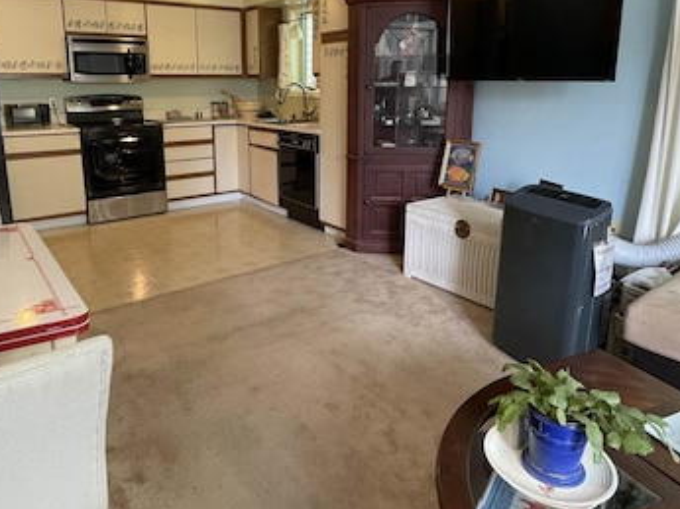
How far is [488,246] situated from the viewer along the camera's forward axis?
118 inches

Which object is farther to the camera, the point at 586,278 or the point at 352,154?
the point at 352,154

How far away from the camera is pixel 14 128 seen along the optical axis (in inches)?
168

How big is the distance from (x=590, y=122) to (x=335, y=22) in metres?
2.02

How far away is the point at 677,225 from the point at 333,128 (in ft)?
7.94

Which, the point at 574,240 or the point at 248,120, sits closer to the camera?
the point at 574,240

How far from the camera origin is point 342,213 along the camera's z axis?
4177 mm

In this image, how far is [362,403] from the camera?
2.25 metres

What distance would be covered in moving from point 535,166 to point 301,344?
1955 mm

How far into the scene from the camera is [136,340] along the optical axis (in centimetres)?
268

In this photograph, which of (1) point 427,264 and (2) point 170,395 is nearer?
(2) point 170,395

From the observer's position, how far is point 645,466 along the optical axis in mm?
1261

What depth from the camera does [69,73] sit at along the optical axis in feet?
14.4

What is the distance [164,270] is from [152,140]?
1.76 metres

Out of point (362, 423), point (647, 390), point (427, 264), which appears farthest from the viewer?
point (427, 264)

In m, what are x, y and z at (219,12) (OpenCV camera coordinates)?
(-1.33, -2.66, 5.08)

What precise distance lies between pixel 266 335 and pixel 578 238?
1.61 meters

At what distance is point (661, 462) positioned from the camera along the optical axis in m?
1.27

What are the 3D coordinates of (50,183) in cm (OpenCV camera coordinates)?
(-264, -66, 436)

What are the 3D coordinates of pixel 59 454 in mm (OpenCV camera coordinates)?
(-547, 379, 1011)

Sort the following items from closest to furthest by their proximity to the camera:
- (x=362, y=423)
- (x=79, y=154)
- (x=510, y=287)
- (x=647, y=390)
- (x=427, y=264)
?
(x=647, y=390) → (x=362, y=423) → (x=510, y=287) → (x=427, y=264) → (x=79, y=154)

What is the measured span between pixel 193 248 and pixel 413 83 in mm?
2176

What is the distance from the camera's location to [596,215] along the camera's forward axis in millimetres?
2256
